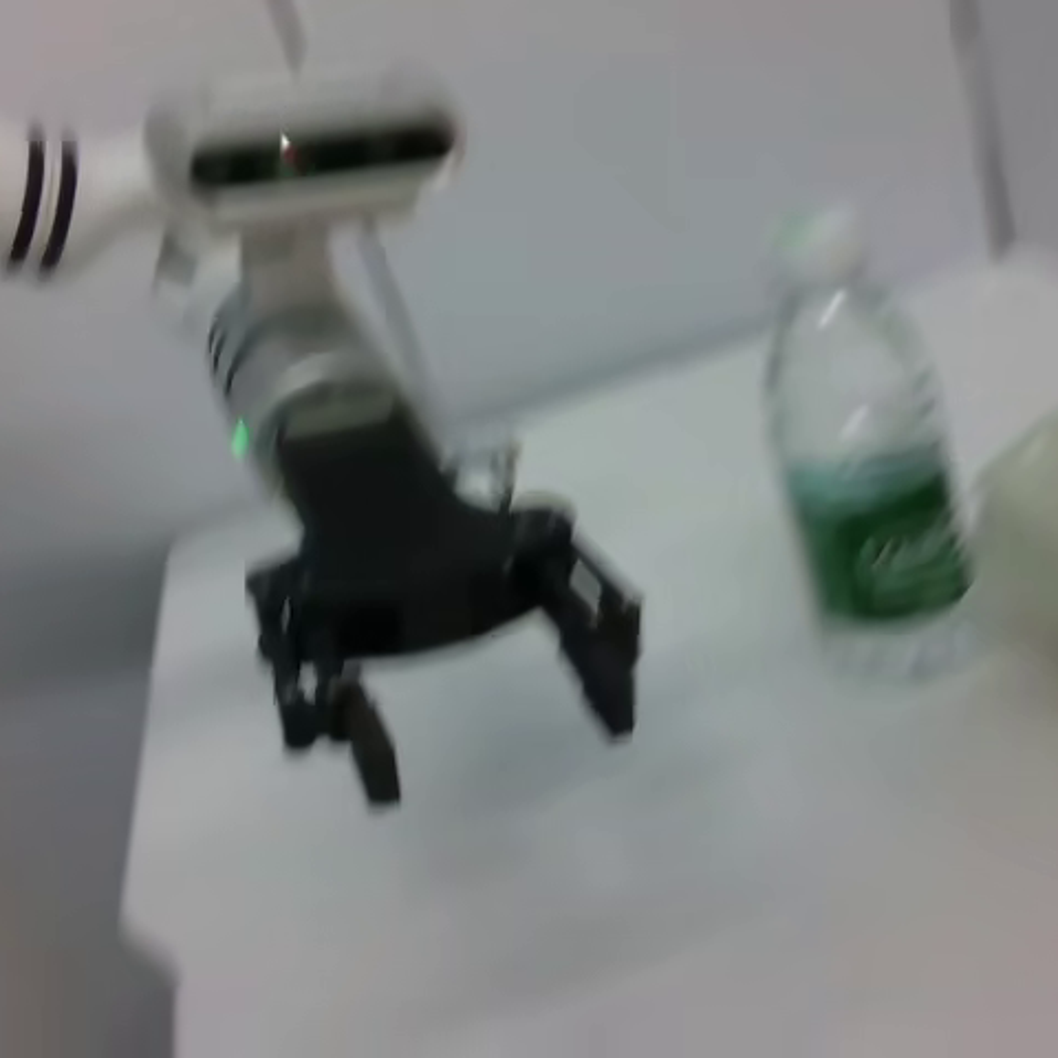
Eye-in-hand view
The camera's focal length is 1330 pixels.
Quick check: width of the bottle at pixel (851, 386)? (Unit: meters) It's about 0.058 meters across.
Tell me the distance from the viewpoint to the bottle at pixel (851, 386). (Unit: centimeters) Its depth is about 46.1 centimeters.
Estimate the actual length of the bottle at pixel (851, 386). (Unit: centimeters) Probably 17.5 centimeters.
